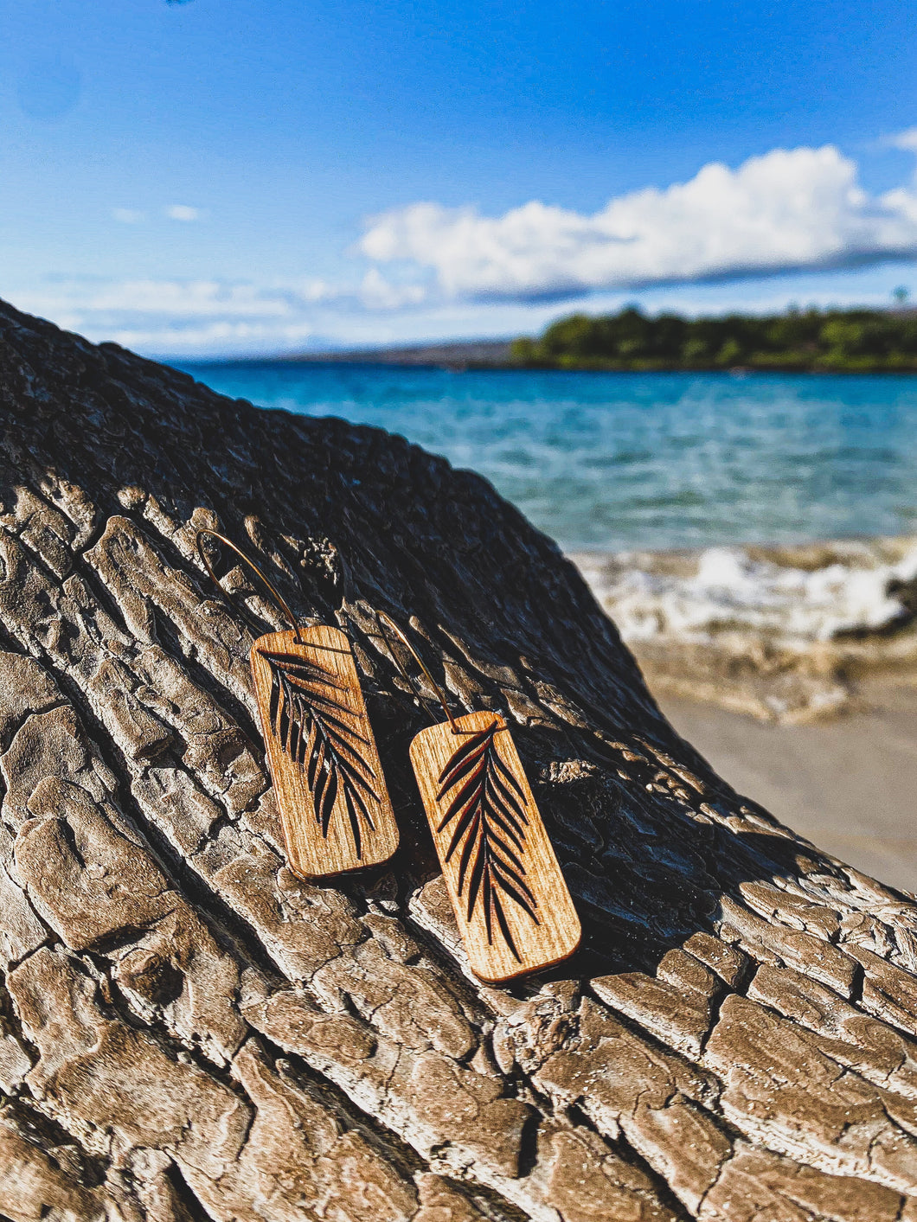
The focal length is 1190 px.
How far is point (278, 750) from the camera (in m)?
0.166
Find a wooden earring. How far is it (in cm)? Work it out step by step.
Position in the image: (490, 842)
Edges: (381, 611), (538, 970)
Apparent size = √((538 − 381)² + (970 − 611)²) = 392 px
Physical size ≈ 5.3 cm
Distance = focal length × physical size / apparent size = 1190 × 5.3 / 392 = 16.1 cm
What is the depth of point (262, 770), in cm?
16.9
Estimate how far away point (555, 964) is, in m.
0.152
